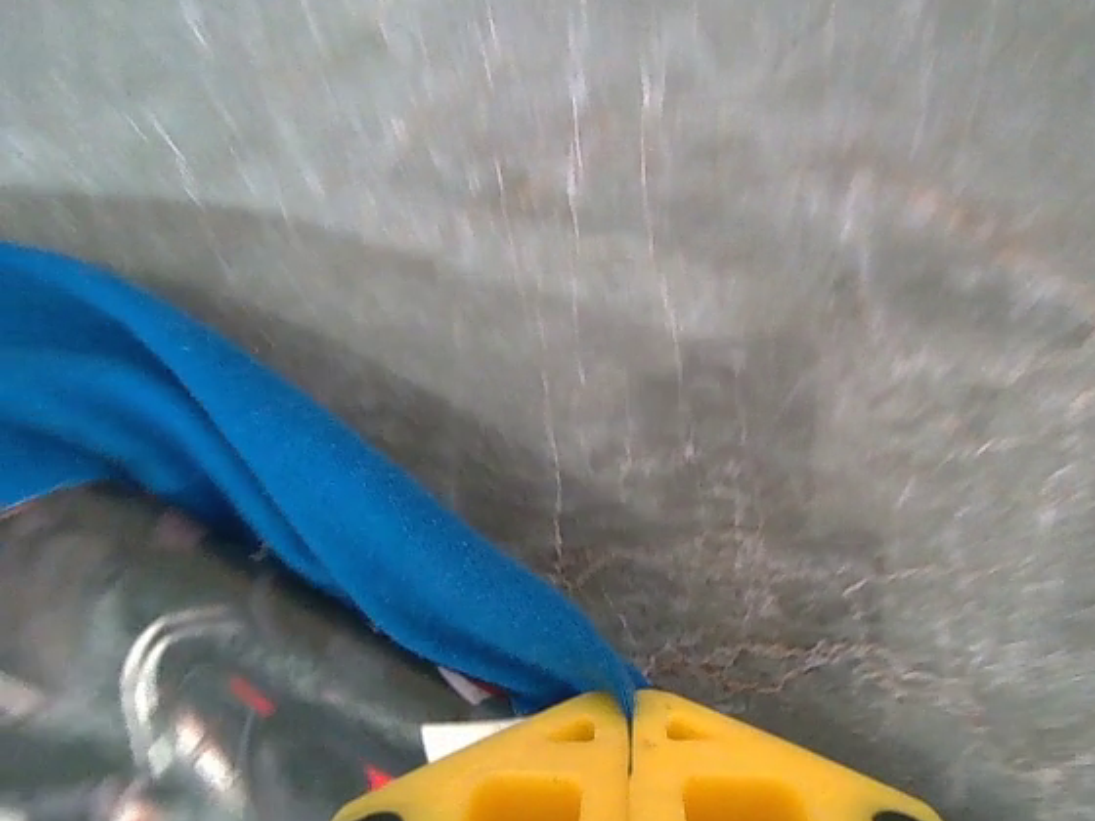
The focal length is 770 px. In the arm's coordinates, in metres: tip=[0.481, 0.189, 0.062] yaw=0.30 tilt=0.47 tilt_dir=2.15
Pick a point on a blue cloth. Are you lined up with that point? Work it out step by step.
Blue cloth: pixel (120, 389)
Going straight down, the gripper lands at: (664, 652)
Offset right in the image ≈ -0.085 m
Offset up in the image ≈ 0.043 m
Image right, in the arm's axes = (cos(yaw), sin(yaw)) = (cos(0.30), sin(0.30)) = (0.955, 0.296)
Image up, in the arm's axes = (-sin(yaw), cos(yaw)) = (-0.296, 0.955)
Move = offset right × image right + offset up × image up = -0.085 × (0.955, 0.296) + 0.043 × (-0.296, 0.955) = (-0.094, 0.016) m
Goal = tip + move = (0.481, 0.189) + (-0.094, 0.016) = (0.387, 0.205) m
Length of the move = √((-0.094)² + 0.016²) = 0.095 m
Lined up (within 0.02 m)? 0.095 ≥ 0.02, so no
